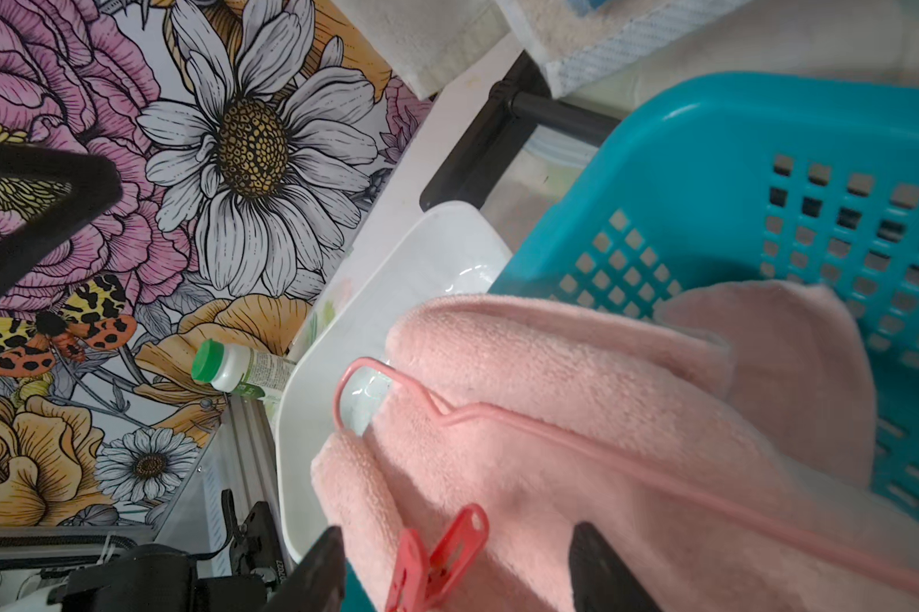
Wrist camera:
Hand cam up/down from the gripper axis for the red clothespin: down
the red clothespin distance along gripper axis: 23 mm
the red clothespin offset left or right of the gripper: left by 9 mm
